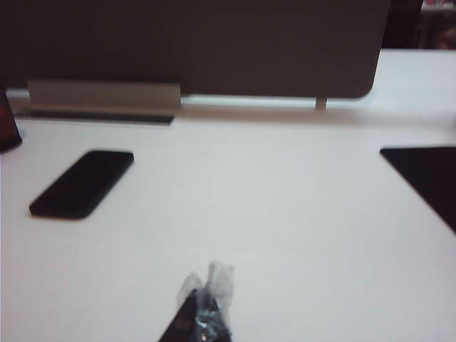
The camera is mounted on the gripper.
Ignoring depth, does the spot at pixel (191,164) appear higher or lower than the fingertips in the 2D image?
In the 2D image, the spot at pixel (191,164) appears higher than the fingertips.
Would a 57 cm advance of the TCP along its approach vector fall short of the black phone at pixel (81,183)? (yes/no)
no
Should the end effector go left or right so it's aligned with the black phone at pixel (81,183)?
That's left.
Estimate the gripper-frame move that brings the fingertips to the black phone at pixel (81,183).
Move the gripper 20.8 cm left, 17.2 cm down and 31.1 cm forward.
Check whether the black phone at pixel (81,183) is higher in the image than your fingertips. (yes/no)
Yes.
